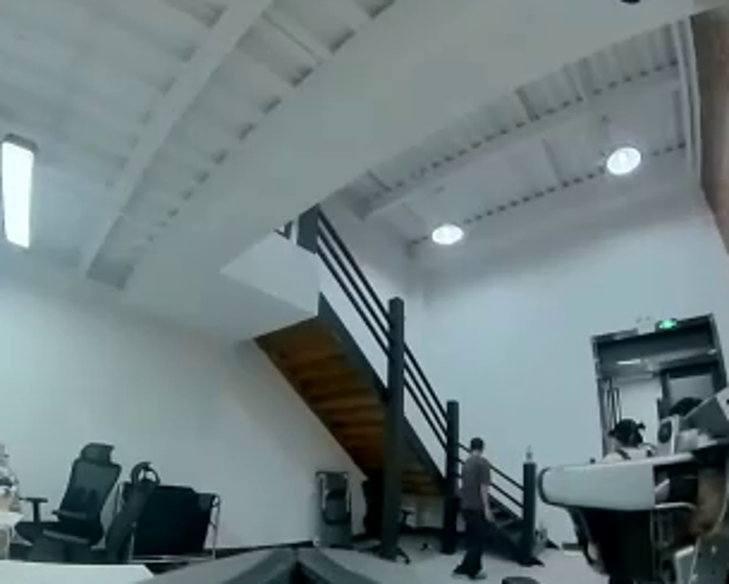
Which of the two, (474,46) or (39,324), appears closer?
(474,46)

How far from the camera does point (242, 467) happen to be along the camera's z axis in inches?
166.17

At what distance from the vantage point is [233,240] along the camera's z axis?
8.568 feet

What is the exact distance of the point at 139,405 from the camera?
3.42 metres

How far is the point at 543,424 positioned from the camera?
6.09 m

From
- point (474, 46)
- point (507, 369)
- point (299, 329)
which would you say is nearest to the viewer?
point (474, 46)

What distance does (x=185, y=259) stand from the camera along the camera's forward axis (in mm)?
2905

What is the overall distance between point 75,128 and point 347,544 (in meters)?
6.08

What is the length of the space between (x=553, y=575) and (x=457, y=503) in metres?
1.83

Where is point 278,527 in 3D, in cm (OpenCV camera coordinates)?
(-114.8, 333.9, 431.0)

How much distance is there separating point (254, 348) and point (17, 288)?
3167 mm

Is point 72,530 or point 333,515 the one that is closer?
point 72,530

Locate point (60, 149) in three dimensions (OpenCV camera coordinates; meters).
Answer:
(-2.180, -1.188, 2.113)

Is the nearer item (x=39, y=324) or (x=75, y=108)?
(x=75, y=108)

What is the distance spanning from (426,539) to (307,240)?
5292mm

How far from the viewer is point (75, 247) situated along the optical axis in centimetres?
320.9

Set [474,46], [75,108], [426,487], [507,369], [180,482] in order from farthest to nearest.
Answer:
[507,369], [426,487], [180,482], [75,108], [474,46]

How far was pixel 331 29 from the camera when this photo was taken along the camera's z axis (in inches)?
67.82

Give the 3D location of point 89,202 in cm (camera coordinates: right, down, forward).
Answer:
(-236.2, -90.3, 265.5)

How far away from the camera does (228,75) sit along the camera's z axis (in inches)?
74.46

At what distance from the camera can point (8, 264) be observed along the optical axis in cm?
268.9

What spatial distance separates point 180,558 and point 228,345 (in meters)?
2.81

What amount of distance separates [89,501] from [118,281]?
8.328 feet
